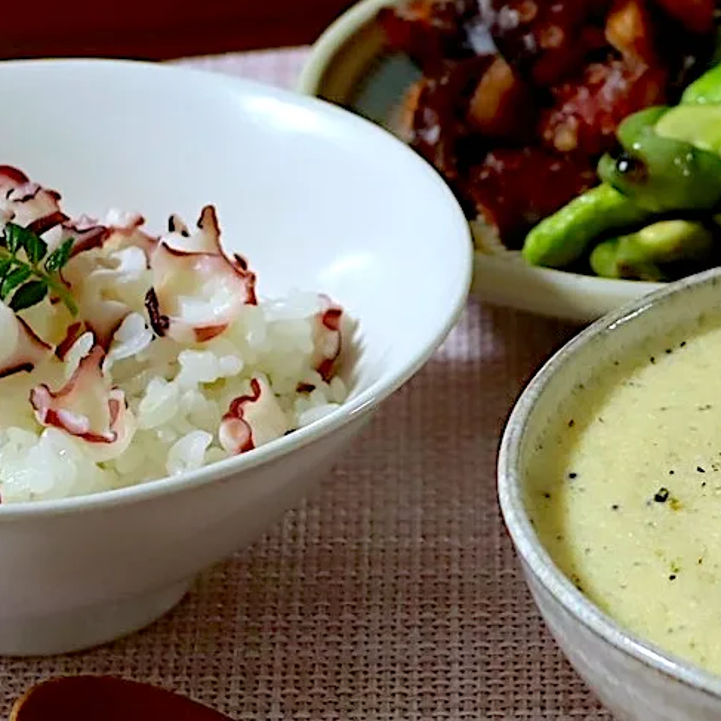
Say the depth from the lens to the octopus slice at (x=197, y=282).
0.497 metres
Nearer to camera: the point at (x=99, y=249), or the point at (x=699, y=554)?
the point at (x=699, y=554)
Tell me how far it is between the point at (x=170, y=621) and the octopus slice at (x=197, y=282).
0.061 metres
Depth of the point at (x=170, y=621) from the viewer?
0.481 metres
